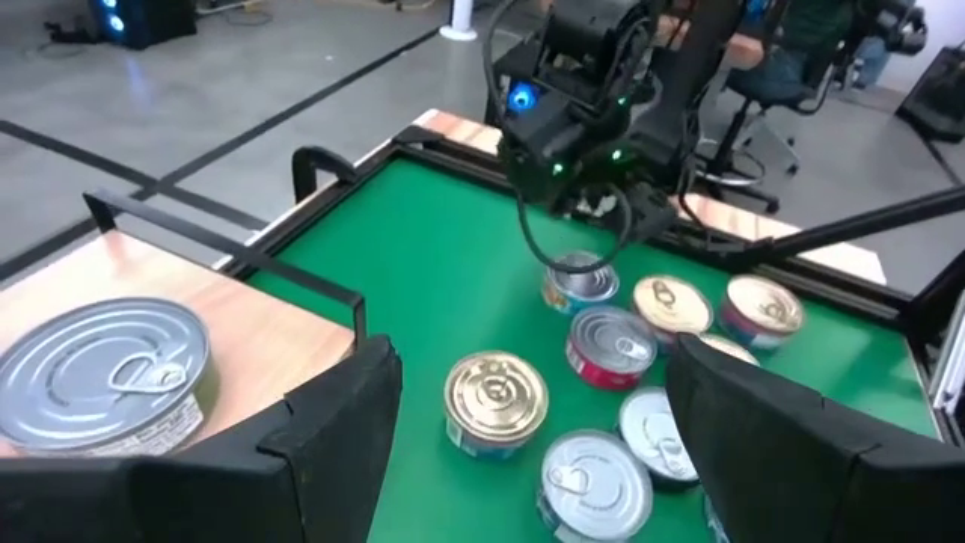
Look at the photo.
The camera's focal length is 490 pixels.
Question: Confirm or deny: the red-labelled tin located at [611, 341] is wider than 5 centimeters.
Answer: yes

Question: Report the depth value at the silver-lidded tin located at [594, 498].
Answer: 36.9 centimeters

